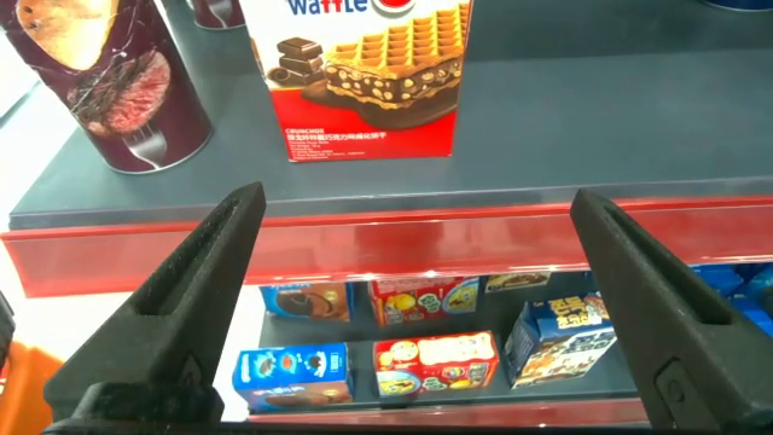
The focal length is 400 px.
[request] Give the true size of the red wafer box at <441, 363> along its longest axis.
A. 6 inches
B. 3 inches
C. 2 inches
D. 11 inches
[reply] A
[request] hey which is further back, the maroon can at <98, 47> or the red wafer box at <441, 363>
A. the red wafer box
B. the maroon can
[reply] A
